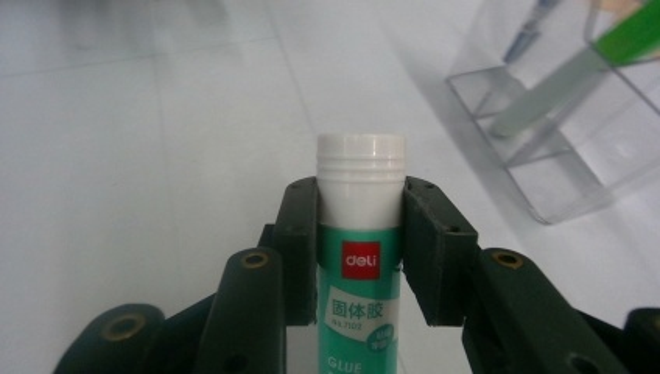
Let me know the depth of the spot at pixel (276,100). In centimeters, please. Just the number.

22.9

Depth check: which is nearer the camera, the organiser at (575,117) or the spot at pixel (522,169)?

organiser at (575,117)

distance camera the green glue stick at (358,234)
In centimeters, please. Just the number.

9.0

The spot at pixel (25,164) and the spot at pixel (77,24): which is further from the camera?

spot at pixel (77,24)

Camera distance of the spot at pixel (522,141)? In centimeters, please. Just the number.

19.7

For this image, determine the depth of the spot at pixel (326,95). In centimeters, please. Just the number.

23.5

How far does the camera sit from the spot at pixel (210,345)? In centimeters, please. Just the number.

5.0

